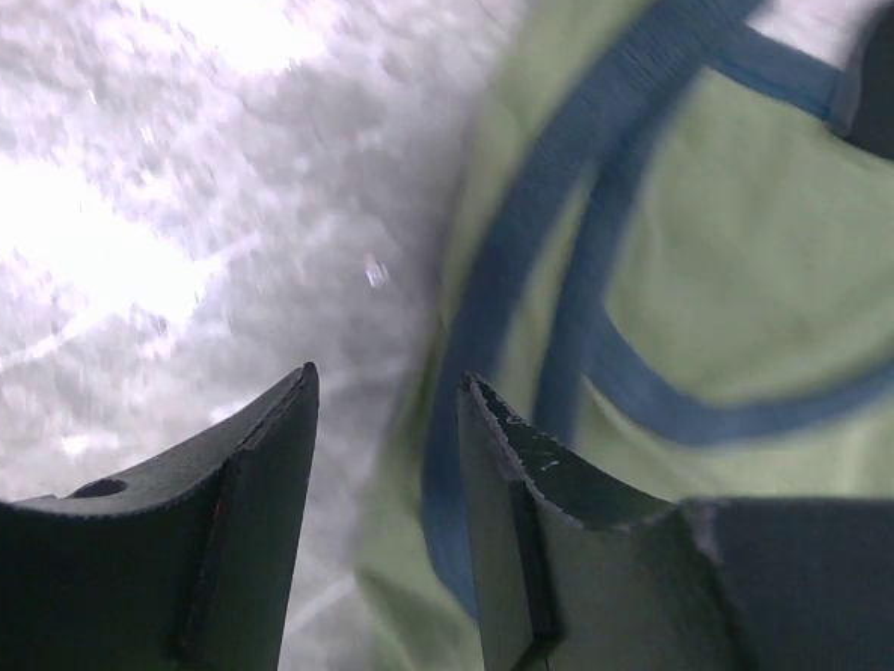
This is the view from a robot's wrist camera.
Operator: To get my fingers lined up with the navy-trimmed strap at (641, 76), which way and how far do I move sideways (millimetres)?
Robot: 70 millimetres to the right
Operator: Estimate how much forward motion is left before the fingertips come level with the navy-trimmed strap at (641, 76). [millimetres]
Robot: 74 millimetres
